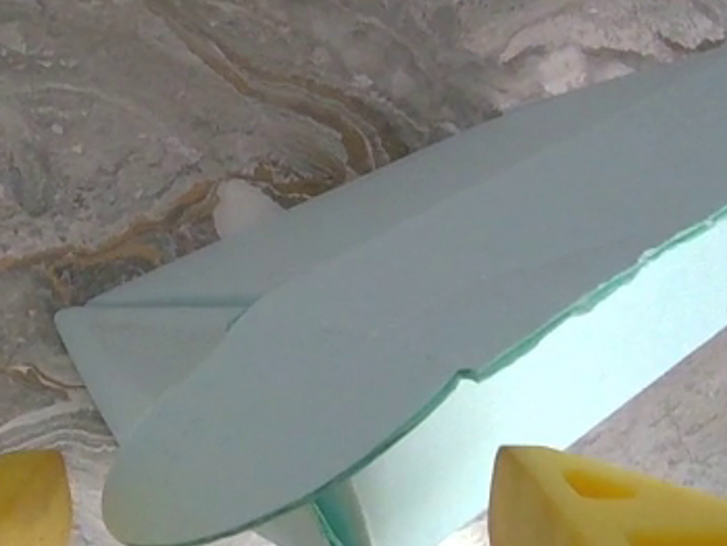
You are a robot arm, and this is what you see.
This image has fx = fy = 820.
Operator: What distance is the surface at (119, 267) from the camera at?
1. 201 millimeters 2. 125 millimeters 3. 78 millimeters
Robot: 1
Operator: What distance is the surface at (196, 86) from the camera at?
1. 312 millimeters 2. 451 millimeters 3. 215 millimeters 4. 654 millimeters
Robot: 3
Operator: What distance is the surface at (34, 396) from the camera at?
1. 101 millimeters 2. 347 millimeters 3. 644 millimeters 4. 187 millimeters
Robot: 4
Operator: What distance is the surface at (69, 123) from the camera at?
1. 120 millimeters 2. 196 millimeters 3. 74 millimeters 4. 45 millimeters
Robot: 2
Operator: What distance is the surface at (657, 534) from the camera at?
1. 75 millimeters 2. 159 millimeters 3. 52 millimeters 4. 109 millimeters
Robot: 1
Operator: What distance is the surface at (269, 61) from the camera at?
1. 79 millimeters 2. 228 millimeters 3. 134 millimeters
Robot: 2
